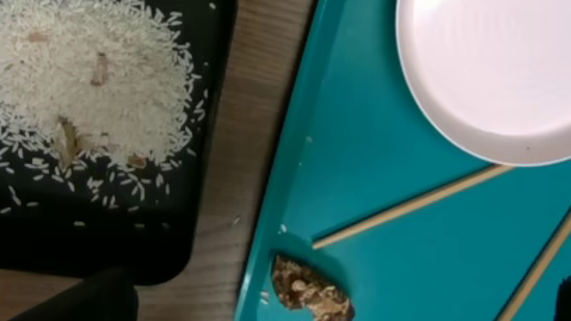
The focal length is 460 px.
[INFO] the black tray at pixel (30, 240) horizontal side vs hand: Left
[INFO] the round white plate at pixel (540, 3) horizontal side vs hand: Right
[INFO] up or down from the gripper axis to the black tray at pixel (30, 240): Down
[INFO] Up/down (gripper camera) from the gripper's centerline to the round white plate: Up
